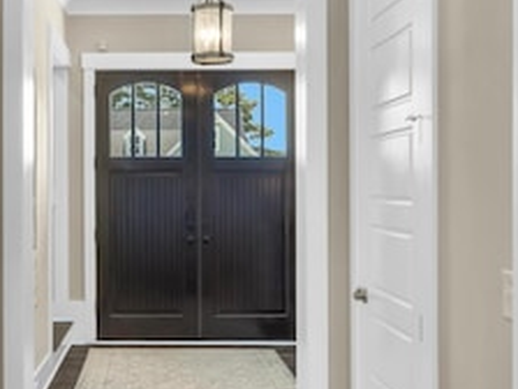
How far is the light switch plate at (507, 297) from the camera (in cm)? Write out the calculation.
Opposite edges: (507, 267), (507, 320)
Actual size ≈ 12.3 cm
Apparent size = 320 - 267 = 53 px
Focal length ≈ 790 px
Distance = focal length × actual size / apparent size = 790 × 12.3 / 53 = 183.3 cm
